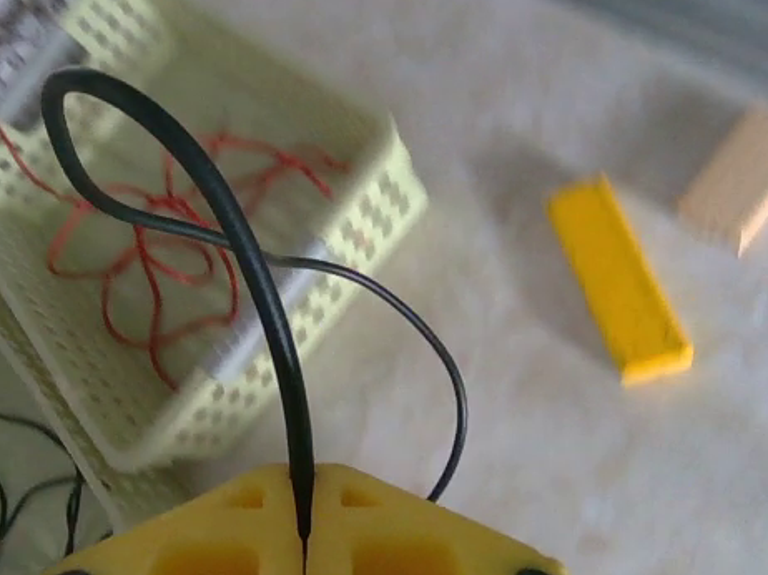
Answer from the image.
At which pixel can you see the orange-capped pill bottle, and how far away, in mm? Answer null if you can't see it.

null

Figure out the length of the yellow block near (x=617, y=281). Answer null if you can't see it.

Roughly 96 mm at its longest.

